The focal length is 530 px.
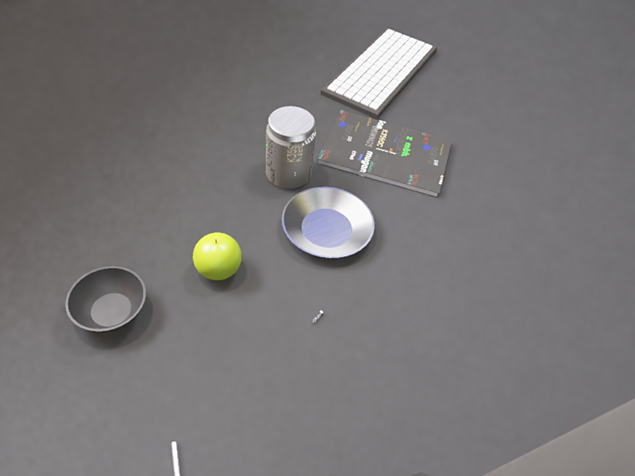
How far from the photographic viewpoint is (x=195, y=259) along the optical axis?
2.456 feet

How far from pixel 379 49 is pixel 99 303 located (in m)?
0.802

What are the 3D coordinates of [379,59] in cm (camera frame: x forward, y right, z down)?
(115.2, 13.4, -38.4)

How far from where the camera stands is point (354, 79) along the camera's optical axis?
1.098 meters

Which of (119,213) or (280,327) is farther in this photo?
(119,213)

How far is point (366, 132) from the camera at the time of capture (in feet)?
3.291

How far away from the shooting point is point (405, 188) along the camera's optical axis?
935mm

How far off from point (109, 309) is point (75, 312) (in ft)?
0.141

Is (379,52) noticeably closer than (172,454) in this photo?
No

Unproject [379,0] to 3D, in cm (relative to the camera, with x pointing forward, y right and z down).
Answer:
(135.2, 15.6, -60.2)

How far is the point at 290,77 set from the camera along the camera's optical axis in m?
1.112

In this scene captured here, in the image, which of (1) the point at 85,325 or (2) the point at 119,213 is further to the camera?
(2) the point at 119,213

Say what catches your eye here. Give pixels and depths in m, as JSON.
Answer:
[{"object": "book", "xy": [386, 153], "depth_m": 0.972}, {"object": "plate", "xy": [328, 222], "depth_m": 0.866}, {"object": "keyboard", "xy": [379, 73], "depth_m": 1.121}, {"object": "bowl", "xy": [105, 299], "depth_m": 0.741}]

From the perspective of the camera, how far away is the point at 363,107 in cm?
104.9

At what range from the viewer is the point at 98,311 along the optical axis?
0.729m

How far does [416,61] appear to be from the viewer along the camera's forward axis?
3.809ft

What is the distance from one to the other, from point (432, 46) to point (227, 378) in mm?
886

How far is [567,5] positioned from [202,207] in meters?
1.169
